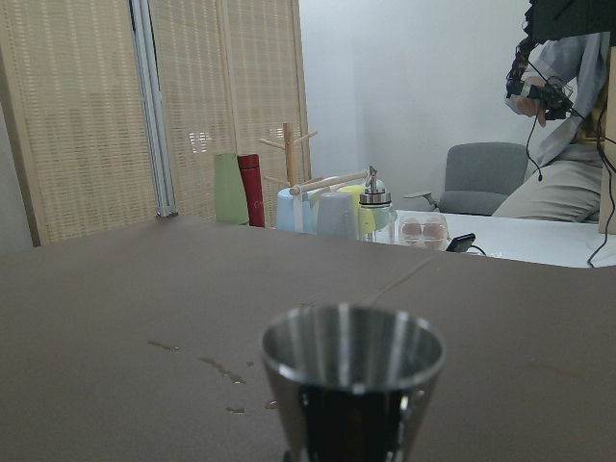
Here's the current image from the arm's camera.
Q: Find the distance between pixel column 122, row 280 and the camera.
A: 577 mm
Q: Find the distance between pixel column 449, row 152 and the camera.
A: 2334 mm
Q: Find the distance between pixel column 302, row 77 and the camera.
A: 2005 mm
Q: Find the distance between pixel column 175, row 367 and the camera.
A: 352 mm
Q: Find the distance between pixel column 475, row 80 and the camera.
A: 2285 mm
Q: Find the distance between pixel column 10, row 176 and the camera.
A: 1209 mm
